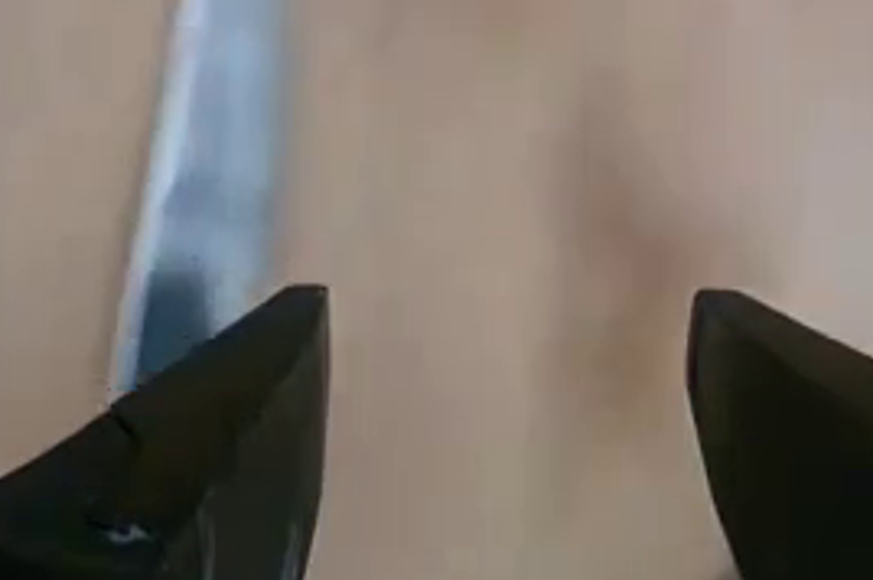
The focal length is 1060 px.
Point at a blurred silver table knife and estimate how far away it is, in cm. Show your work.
Pixel: (200, 177)
Endpoints: (150, 143), (285, 166)
Size in pixels = sqrt((285 - 150)^2 + (166 - 143)^2) = 137 px
Actual size: about 2.2 cm
Depth = focal length * actual size / size in pixels = 1060 * 2.2 / 137 = 17.0 cm
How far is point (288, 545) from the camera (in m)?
0.093
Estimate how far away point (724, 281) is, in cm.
19.0
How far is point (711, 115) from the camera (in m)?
0.194
